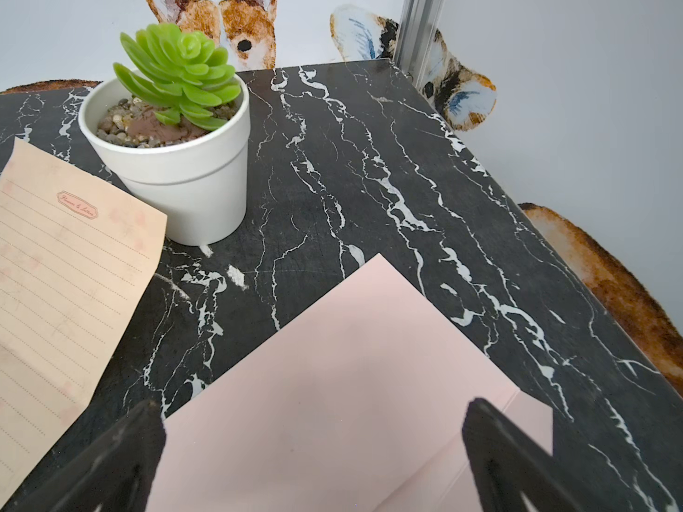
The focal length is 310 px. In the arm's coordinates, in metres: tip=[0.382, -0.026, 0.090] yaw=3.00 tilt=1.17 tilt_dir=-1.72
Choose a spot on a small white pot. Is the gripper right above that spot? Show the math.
Small white pot: pixel (189, 178)
Spot straight below the gripper: (310, 455)
Offset right in the picture ~ -0.068 m
Offset up in the picture ~ 0.108 m
Picture right, in the arm's axes = (cos(yaw), sin(yaw)) = (cos(3.00), sin(3.00)) = (-0.990, 0.141)
Picture up, in the arm's axes = (-sin(yaw), cos(yaw)) = (-0.141, -0.990)
Move = offset right * picture right + offset up * picture up = -0.068 * (-0.990, 0.141) + 0.108 * (-0.141, -0.990) = (0.052, -0.117) m
New position = tip + move = (0.382, -0.026) + (0.052, -0.117) = (0.434, -0.143) m
Length of the move = sqrt(0.052**2 + (-0.117)**2) = 0.128 m
Lined up (within 0.02 m)? 0.128 >= 0.02, so no
